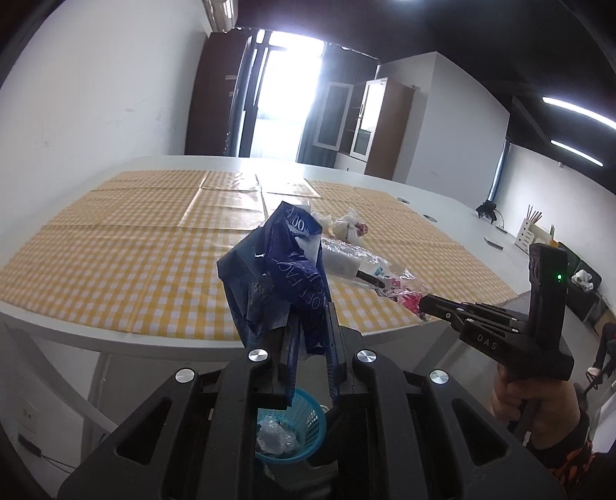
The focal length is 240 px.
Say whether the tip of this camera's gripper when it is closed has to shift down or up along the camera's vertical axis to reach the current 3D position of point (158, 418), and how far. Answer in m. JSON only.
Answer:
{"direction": "down", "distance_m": 0.018}

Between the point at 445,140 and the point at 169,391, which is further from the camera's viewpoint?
the point at 445,140

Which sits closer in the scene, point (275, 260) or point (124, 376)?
point (275, 260)

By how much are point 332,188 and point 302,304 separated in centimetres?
84.1

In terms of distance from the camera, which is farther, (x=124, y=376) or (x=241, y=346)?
(x=124, y=376)

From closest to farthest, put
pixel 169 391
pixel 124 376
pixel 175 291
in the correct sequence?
pixel 169 391 < pixel 175 291 < pixel 124 376

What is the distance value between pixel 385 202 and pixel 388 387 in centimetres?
90.6

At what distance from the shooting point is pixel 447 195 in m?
2.67

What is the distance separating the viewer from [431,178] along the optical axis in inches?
98.36

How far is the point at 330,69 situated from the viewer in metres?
2.70

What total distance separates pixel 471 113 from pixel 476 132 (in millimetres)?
287

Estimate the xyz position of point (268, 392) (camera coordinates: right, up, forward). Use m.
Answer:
(-0.014, -0.045, 0.068)

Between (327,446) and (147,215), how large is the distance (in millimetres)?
749

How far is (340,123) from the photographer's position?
307.3cm

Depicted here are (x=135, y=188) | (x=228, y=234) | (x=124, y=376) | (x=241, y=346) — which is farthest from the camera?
(x=124, y=376)

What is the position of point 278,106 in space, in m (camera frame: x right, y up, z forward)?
(-0.496, 2.306, 3.138)

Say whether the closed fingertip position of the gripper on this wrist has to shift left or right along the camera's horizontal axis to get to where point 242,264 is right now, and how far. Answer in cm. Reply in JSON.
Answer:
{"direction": "left", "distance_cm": 3.6}

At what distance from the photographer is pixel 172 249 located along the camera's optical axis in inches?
13.54

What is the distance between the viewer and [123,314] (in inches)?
8.18

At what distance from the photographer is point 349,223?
475mm

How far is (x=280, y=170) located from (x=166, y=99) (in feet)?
3.98

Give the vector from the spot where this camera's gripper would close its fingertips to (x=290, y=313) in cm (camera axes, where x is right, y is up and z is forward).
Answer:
(-1.0, 0.6, -1.9)

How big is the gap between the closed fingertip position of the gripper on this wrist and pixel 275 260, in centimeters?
4.1

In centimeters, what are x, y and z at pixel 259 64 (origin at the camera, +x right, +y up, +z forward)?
(-76.1, 283.8, 261.2)

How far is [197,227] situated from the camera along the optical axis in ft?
1.40

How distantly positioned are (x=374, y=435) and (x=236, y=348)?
0.20 metres

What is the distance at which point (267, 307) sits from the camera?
0.390 ft
